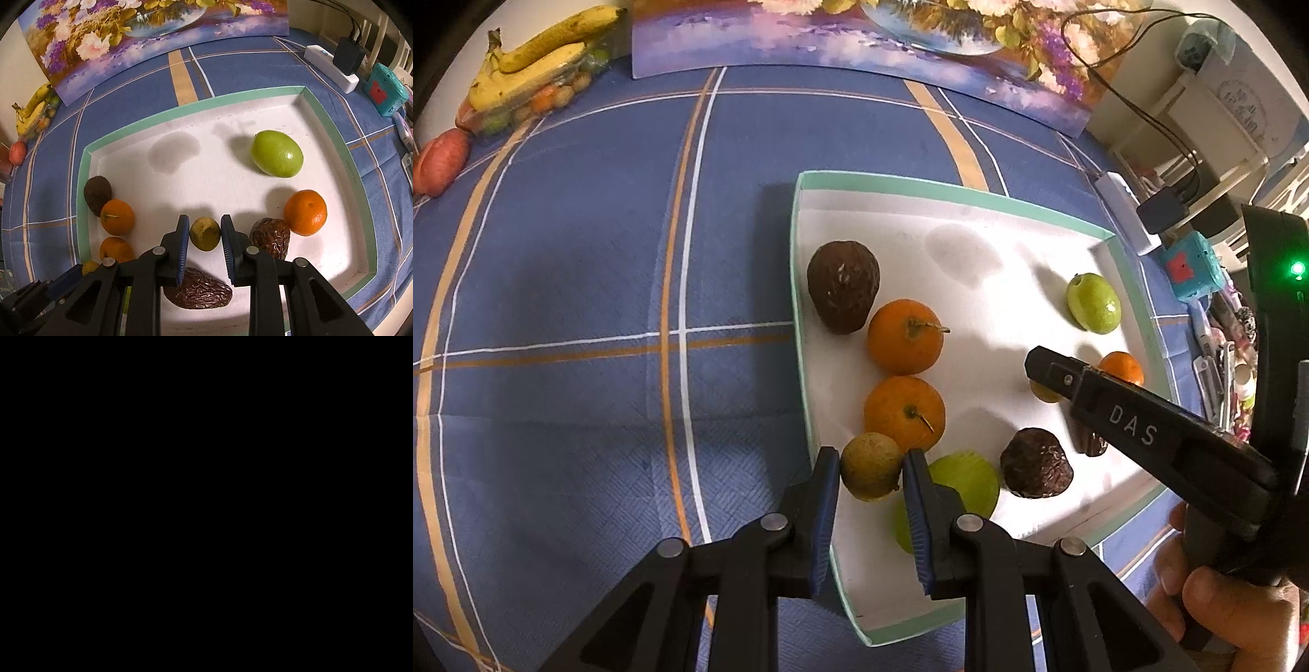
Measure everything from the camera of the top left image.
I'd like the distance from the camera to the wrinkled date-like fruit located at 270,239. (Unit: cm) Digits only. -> 10.3
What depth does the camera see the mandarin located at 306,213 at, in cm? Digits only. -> 10.4
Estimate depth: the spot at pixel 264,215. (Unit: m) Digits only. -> 0.138
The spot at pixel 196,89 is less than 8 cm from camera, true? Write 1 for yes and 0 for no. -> 0
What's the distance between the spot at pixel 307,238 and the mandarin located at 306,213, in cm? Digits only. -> 4.1
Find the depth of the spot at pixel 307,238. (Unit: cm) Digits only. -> 12.2
